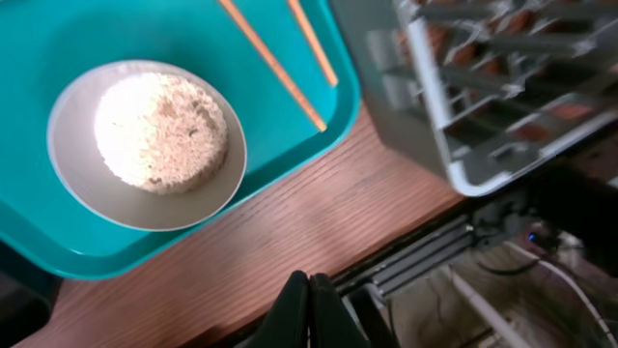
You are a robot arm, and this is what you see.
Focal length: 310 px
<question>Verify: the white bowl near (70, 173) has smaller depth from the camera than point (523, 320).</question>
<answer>yes</answer>
